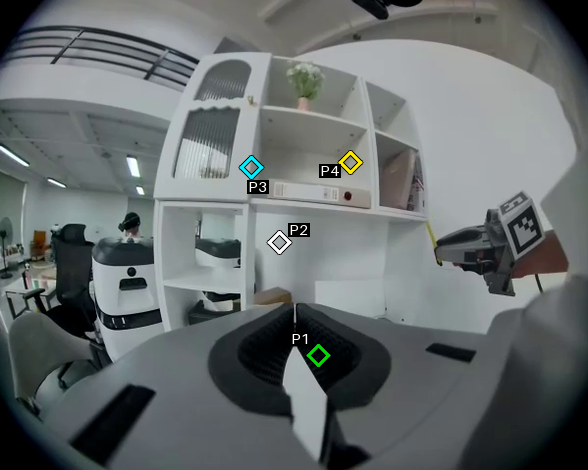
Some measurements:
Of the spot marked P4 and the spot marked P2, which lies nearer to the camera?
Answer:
spot marked P4
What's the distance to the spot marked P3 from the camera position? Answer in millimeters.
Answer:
391
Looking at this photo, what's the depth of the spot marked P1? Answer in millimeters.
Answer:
78
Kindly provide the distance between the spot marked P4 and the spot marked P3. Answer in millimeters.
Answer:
427
